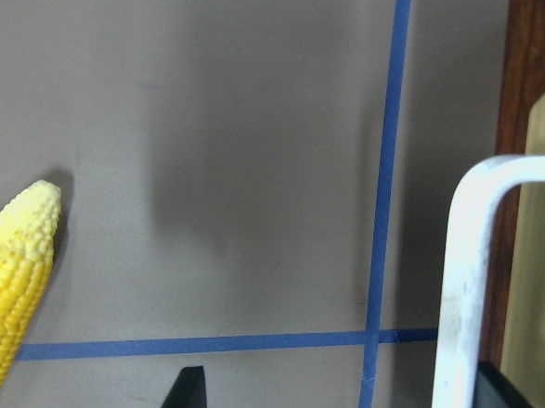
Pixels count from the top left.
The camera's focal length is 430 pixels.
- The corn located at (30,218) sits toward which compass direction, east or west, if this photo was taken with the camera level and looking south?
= east
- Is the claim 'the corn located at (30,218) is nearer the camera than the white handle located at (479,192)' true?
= no
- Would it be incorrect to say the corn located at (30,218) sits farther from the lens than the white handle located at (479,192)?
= no
